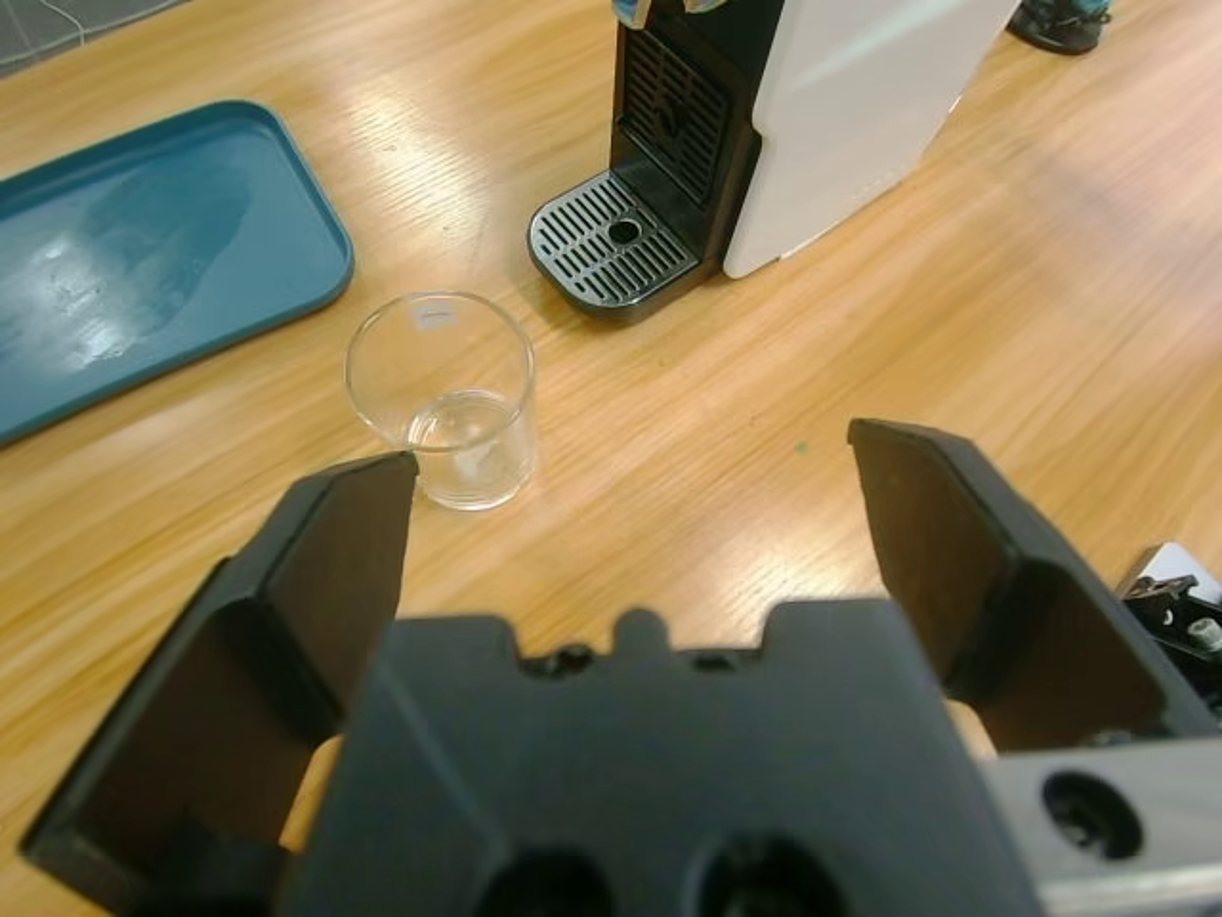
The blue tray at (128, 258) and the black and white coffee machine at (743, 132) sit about 337mm from each other.
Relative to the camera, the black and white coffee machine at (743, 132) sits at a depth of 249mm.
